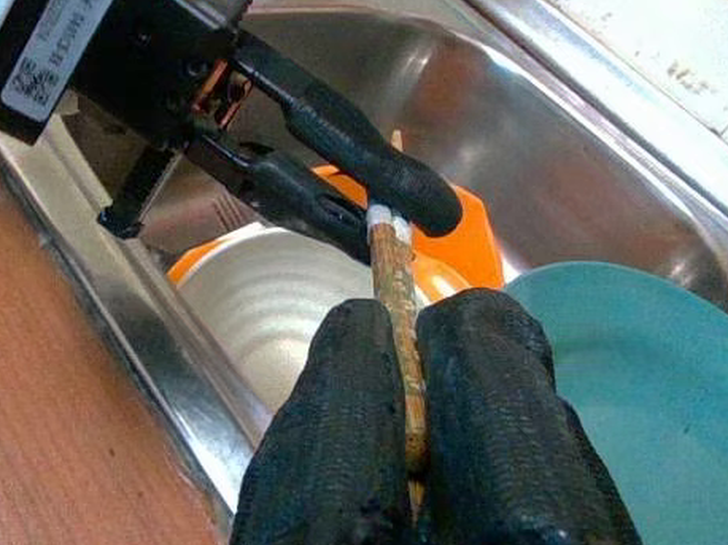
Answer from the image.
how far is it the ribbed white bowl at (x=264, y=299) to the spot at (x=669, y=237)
Approximately 28.5 centimetres

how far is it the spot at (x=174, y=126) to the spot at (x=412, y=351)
Approximately 11.4 centimetres

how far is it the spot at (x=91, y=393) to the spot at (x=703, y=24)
Approximately 51.0 centimetres

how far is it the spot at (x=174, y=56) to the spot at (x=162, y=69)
Approximately 0.5 centimetres

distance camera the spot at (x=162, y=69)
Approximately 16.0 centimetres

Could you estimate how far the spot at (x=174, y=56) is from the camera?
Approximately 15.8 centimetres

